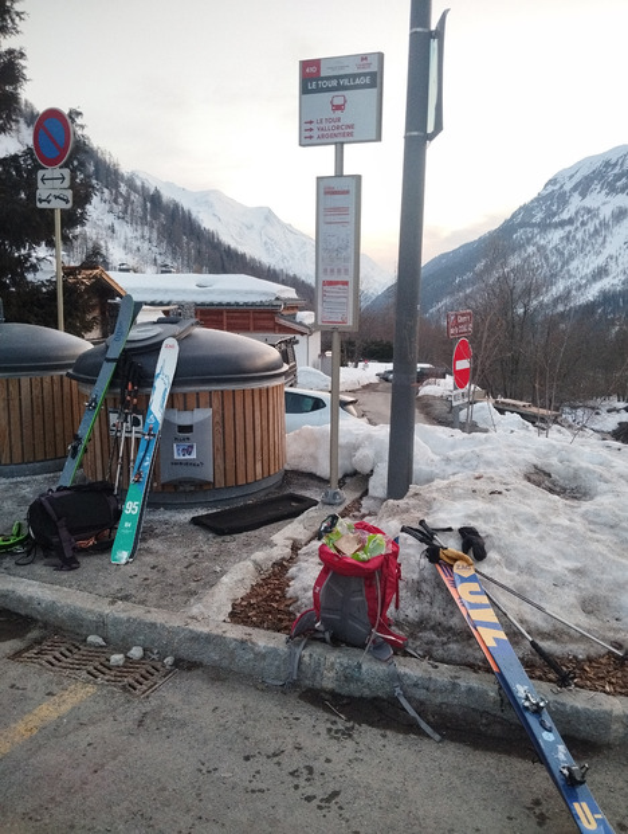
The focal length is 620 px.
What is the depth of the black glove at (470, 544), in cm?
416.4
